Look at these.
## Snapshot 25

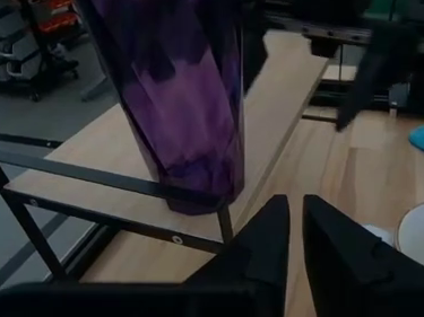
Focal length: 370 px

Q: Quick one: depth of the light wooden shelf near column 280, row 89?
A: It's roughly 38.2 cm from the lens.
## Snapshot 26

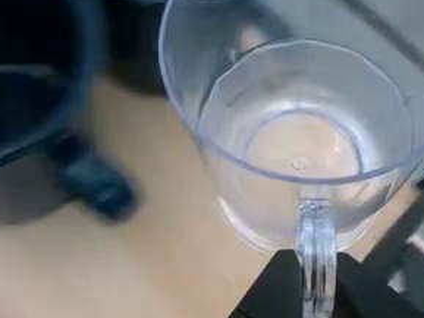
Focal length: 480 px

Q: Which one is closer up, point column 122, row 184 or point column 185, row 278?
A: Point column 122, row 184 is closer to the camera.
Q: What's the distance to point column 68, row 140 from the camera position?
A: I'd say 19.1 cm.
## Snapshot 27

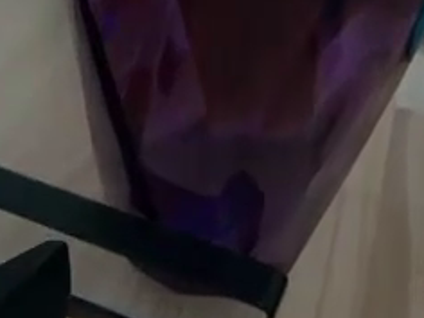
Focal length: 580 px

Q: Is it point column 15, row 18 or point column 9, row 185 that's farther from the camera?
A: It's point column 15, row 18.
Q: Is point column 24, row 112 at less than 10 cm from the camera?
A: no
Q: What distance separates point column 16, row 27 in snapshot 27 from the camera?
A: Roughly 24.9 cm.
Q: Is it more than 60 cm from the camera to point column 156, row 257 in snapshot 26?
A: no
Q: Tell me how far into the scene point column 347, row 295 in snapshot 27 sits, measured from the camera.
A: Approximately 33.4 cm.
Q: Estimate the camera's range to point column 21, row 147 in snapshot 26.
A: Approximately 16.5 cm.
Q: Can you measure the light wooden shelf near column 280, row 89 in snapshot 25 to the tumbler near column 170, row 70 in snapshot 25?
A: About 22.4 cm, straight-line.
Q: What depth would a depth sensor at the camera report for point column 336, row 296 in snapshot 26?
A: Around 8.9 cm.
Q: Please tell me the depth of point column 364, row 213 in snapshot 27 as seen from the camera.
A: Looks like 38.0 cm.
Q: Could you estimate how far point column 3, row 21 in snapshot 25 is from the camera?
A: 282.0 cm from the camera.
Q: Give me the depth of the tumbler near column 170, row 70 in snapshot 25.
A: 18.1 cm from the camera.
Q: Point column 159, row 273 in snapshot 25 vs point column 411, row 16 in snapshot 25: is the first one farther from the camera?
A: yes
